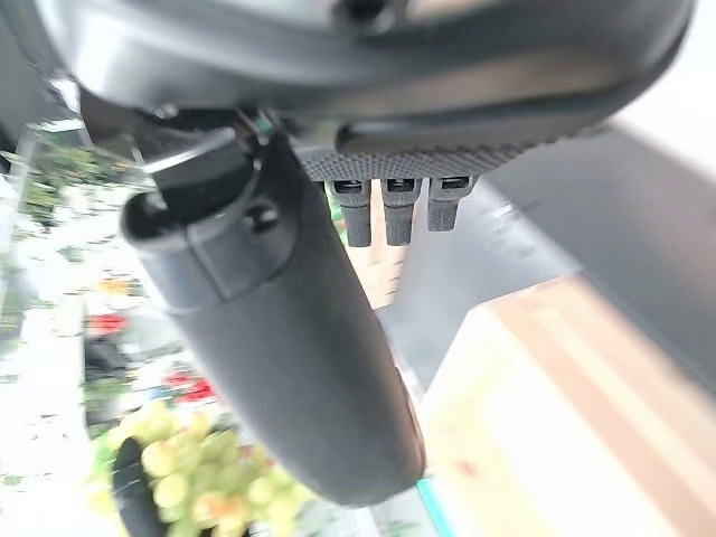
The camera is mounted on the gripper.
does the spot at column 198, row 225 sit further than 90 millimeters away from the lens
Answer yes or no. No.
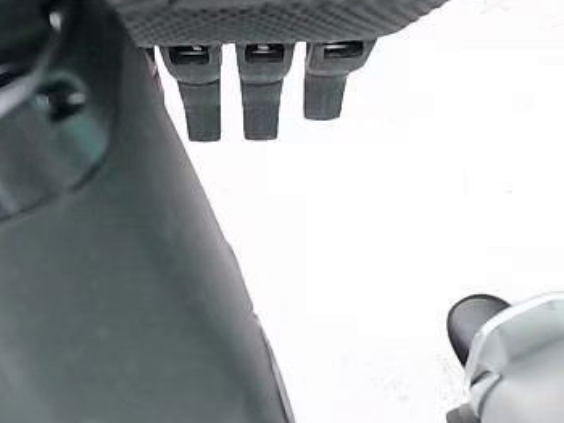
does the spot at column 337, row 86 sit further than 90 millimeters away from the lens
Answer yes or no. Yes.
